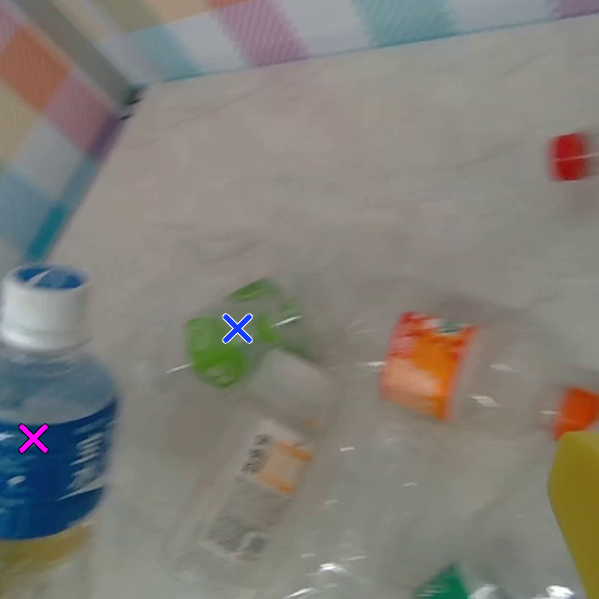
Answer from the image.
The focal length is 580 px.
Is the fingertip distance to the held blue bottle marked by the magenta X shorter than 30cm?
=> Yes
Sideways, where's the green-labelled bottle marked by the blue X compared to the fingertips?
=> Left by 1.3cm
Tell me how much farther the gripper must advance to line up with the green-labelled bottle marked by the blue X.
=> About 27.9cm
